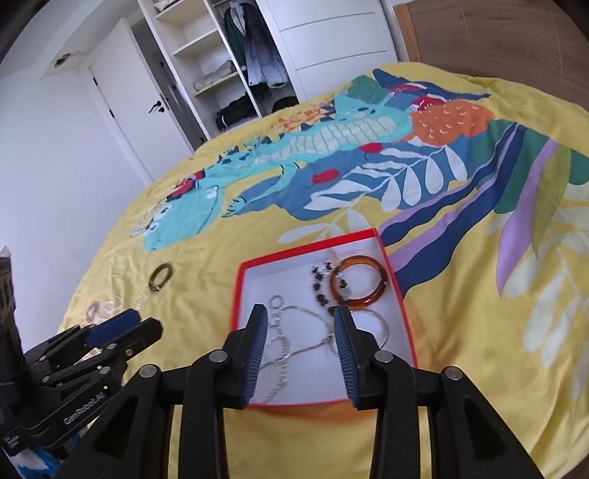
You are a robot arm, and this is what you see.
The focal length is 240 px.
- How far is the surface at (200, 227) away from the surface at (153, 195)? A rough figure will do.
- Looks like 69 cm.
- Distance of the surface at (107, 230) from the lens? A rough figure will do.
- About 162 cm.
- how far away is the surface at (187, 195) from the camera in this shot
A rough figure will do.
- Looks like 76 cm.
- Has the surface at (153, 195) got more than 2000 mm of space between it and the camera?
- nope
